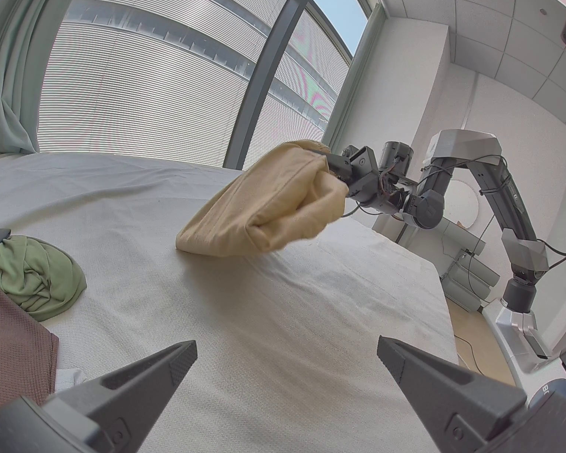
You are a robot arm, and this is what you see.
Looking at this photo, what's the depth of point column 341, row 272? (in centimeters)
43.3 centimeters.

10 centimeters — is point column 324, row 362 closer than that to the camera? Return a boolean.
False

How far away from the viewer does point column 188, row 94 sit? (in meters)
0.997 meters.

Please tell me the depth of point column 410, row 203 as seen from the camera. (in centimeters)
29.9 centimeters.

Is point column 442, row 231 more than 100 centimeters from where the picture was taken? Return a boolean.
True

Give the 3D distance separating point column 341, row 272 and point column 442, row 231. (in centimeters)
250.5 centimeters.

